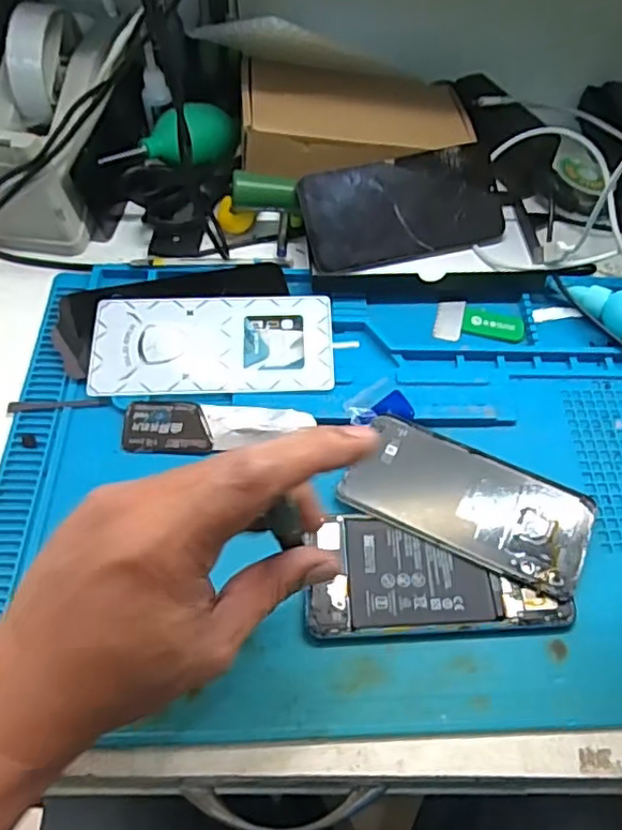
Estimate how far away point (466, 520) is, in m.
0.39
